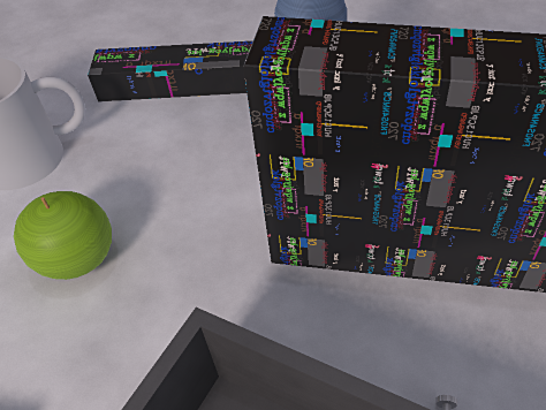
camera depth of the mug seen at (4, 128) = 50.7 cm.
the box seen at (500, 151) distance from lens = 33.2 cm.
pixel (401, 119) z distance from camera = 33.0 cm.
